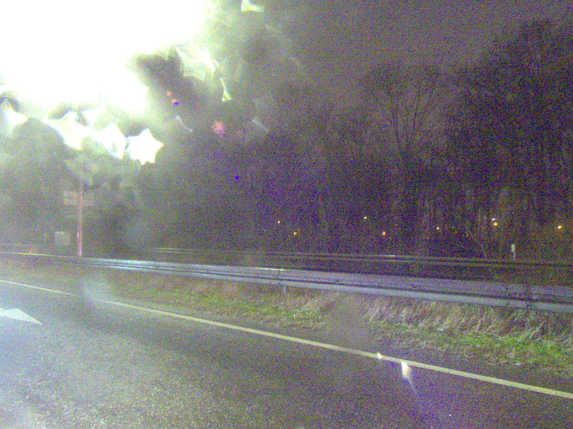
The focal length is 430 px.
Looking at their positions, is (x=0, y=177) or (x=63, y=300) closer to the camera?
(x=63, y=300)

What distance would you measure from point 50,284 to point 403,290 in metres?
10.2

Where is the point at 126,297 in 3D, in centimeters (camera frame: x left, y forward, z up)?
(352, 928, -178)

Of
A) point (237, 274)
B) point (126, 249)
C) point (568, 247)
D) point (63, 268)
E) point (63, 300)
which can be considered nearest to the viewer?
point (237, 274)

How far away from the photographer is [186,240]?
33532 mm

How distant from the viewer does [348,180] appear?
26327mm

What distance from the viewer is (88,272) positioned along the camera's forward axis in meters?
12.8

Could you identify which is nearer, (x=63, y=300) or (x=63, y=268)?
(x=63, y=300)

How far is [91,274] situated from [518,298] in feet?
37.9

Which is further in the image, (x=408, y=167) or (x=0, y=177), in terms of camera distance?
(x=0, y=177)

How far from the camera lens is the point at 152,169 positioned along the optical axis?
75.6 metres

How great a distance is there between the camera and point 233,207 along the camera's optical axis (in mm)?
69371

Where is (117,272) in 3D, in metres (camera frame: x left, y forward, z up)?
(5.12, 12.70, -1.72)

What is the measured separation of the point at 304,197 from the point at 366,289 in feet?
69.5

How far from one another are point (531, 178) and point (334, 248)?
13623mm

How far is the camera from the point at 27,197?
175ft

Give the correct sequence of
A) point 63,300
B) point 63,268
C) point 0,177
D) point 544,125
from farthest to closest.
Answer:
point 0,177 > point 544,125 > point 63,268 > point 63,300

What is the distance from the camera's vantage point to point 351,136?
89.0 feet

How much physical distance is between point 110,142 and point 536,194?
43.1 metres

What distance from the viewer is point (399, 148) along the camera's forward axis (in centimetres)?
4223

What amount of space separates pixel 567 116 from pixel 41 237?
53.8 m

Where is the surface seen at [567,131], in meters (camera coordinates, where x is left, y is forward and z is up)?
(-15.47, 23.99, 4.47)

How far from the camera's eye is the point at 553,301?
197 inches
